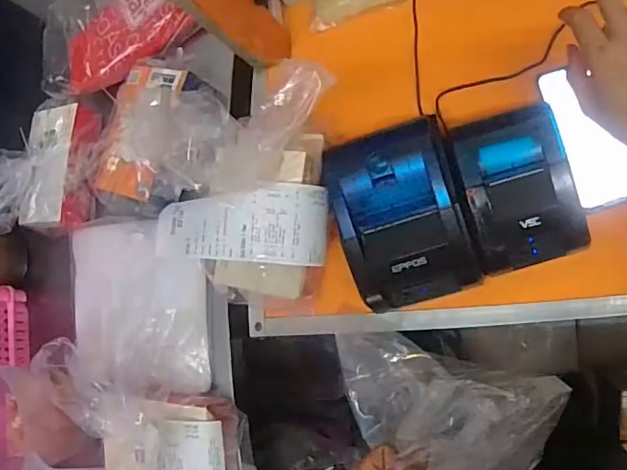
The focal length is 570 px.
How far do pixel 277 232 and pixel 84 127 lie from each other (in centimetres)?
41.2

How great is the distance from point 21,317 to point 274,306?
19.42 inches

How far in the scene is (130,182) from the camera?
0.697m

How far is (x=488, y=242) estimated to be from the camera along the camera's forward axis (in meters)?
0.520

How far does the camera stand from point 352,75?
66.1 cm

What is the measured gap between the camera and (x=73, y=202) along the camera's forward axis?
2.548 feet

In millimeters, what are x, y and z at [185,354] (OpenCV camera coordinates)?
(-160, 139, 669)

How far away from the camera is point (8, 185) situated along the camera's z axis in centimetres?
74.1

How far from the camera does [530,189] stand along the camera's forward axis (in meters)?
0.503

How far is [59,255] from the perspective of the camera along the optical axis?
2.892 feet

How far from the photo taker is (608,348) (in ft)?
3.998

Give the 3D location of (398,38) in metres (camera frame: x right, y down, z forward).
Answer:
(0.093, -0.234, 0.649)

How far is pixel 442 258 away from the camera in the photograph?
53.0cm

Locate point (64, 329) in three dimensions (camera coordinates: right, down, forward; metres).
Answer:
(-0.428, 0.150, 0.883)
